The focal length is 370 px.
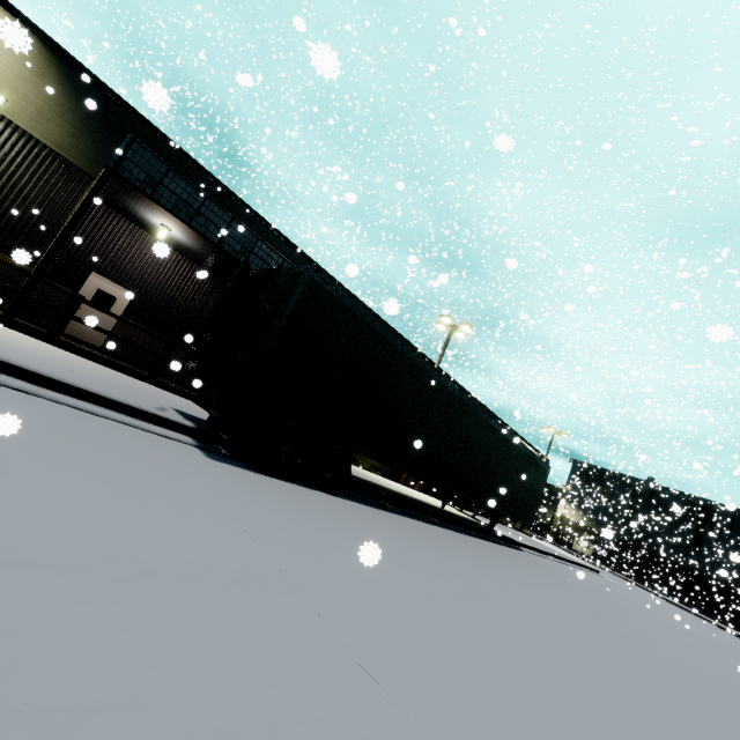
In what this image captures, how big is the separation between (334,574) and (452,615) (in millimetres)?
1444

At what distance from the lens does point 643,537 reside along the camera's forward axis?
60406 mm

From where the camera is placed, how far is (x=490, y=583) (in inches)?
258

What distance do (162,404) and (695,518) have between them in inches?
3036

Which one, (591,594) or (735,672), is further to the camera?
(591,594)

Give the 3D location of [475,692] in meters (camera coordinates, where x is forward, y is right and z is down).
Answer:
(2.63, 0.75, 2.29)

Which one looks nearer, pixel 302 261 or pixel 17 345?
pixel 17 345

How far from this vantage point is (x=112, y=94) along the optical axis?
11898mm

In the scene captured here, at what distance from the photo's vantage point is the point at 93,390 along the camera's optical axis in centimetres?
579

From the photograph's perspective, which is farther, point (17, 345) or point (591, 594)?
point (591, 594)

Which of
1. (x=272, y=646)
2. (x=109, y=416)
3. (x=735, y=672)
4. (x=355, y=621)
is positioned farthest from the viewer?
(x=735, y=672)

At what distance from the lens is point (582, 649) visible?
503cm

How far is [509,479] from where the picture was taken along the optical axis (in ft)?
46.5

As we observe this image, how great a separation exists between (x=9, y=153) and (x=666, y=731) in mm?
17929

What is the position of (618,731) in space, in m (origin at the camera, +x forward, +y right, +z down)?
(3.04, 2.04, 2.97)

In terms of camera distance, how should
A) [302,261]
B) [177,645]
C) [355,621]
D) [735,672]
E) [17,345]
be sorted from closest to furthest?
[177,645]
[355,621]
[17,345]
[735,672]
[302,261]

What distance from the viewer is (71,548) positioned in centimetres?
214

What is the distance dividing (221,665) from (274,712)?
336 mm

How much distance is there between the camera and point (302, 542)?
4.08 metres

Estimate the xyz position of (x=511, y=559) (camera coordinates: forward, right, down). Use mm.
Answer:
(11688, 4474, 5972)

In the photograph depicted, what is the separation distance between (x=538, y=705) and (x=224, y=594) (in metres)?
2.54

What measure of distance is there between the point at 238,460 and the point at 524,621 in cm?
535

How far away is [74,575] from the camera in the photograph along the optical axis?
6.38 feet
